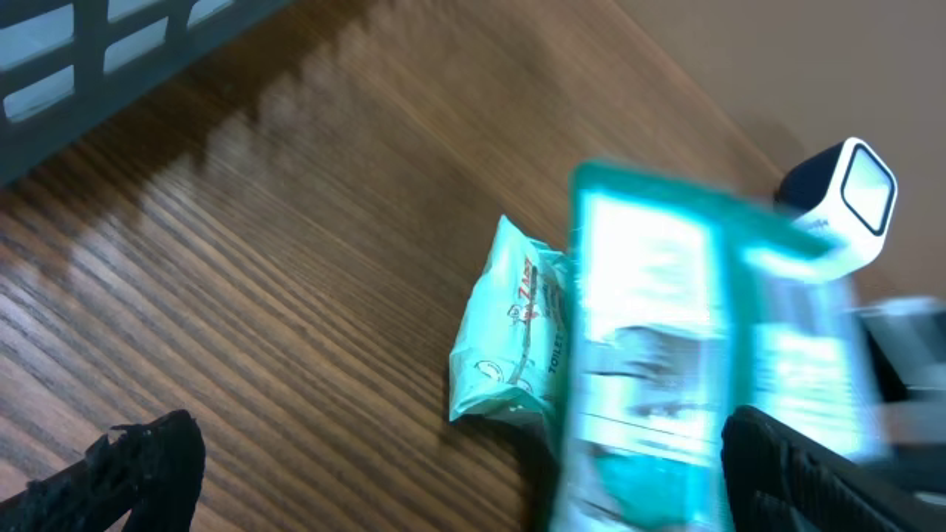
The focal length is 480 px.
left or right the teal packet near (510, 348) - Right
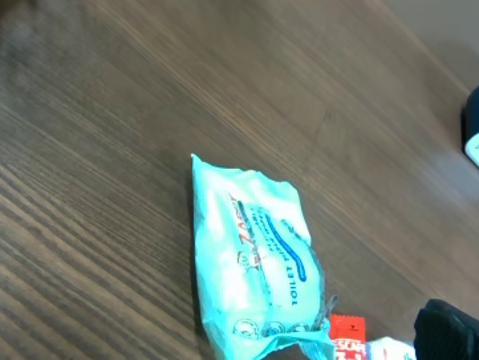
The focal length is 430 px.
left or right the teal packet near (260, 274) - Right
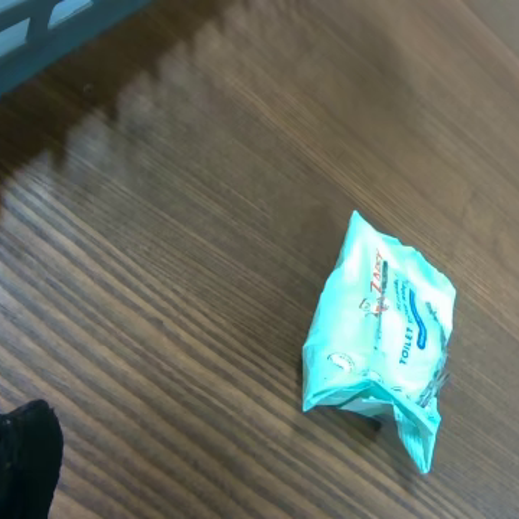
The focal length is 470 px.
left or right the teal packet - Right
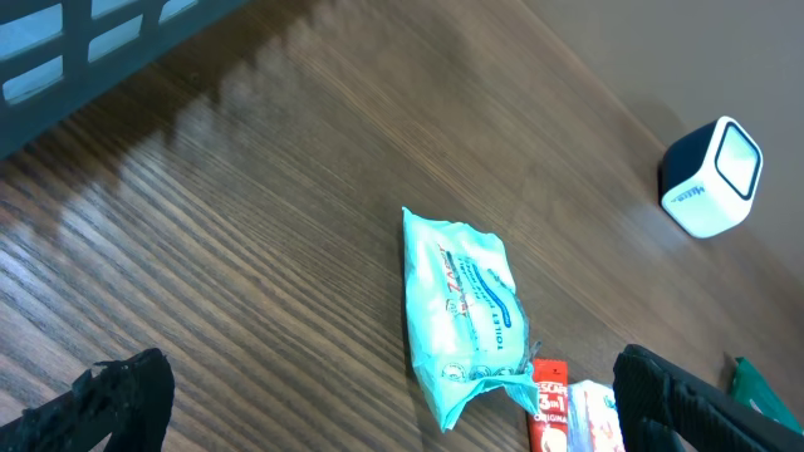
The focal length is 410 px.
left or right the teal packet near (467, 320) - Right
